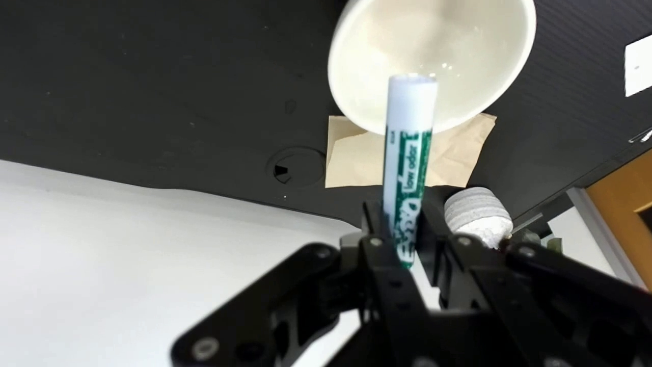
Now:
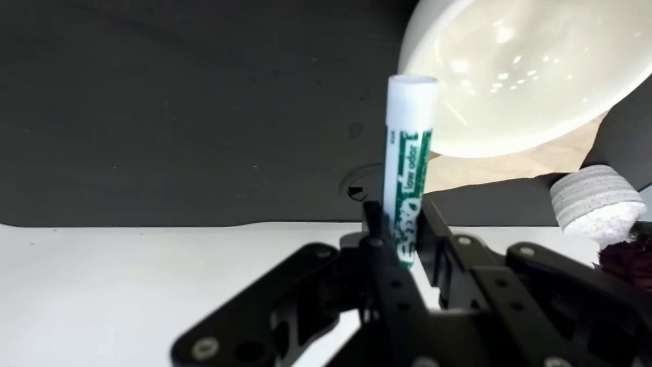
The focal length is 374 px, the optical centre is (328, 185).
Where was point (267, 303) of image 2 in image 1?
on the gripper
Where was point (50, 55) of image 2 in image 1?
out of view
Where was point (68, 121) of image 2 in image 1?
[12, 28]
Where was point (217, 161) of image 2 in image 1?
[155, 109]
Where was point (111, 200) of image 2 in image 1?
[30, 130]
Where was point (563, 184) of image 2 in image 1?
[454, 199]
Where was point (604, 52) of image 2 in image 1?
[483, 67]
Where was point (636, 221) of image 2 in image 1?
[504, 235]
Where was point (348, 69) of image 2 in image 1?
[293, 44]
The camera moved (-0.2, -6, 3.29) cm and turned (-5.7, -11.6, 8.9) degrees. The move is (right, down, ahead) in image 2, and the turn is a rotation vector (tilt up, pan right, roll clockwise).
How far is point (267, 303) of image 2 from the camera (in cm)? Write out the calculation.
Same point in image 1: it moves with the camera, so can't triangulate
Depth ≈ 9.6 cm
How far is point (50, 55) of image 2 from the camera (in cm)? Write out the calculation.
Same point in image 1: out of view, so can't triangulate
Depth ≈ 20.7 cm
